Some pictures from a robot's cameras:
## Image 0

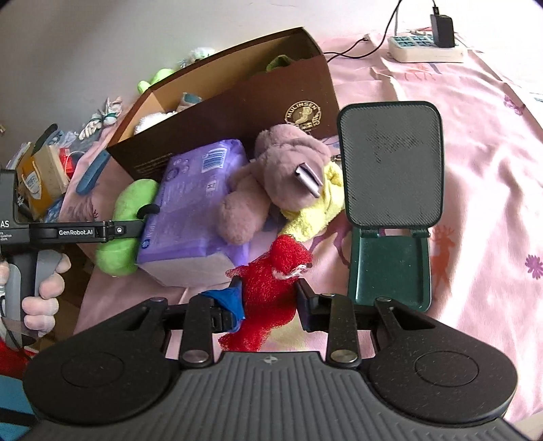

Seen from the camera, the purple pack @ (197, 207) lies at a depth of 225mm.
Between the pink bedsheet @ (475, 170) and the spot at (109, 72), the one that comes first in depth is the pink bedsheet @ (475, 170).
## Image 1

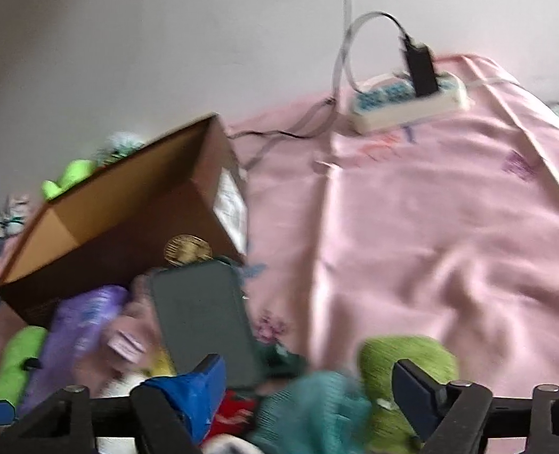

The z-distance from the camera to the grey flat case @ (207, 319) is 231mm.
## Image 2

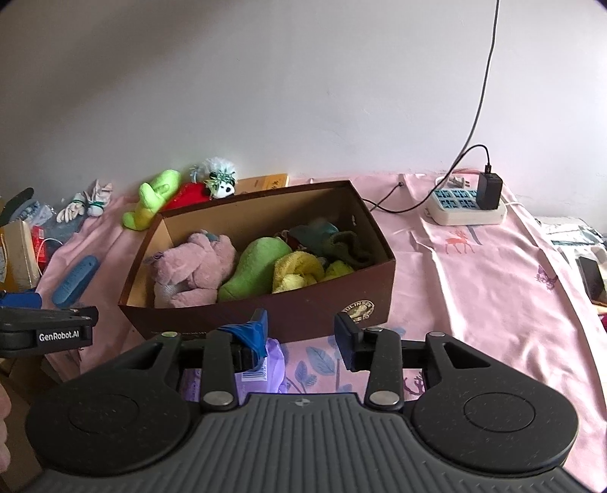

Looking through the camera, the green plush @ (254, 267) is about 365mm away.
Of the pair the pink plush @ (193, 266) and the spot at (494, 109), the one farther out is the spot at (494, 109).
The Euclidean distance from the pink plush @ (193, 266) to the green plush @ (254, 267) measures 86mm.
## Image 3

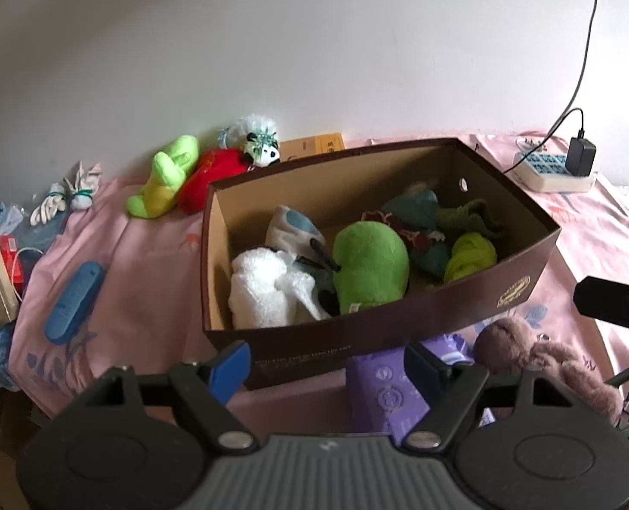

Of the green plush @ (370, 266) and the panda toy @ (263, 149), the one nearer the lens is the green plush.
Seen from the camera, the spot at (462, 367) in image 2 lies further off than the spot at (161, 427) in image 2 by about 27mm.
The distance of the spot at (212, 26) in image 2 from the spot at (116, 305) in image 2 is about 617mm.
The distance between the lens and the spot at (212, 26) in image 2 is 464mm.
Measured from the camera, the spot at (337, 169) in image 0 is 243mm away.
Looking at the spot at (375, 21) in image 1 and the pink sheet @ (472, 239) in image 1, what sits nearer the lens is the pink sheet @ (472, 239) in image 1.
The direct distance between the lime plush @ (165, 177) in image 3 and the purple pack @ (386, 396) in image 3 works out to 457mm.
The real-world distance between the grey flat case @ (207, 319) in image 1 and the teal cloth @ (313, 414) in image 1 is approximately 84mm.
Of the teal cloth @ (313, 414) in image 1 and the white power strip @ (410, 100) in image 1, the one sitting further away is the white power strip.
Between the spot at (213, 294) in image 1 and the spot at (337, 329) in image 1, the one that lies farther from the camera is the spot at (337, 329) in image 1.
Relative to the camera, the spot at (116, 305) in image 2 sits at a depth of 430mm.
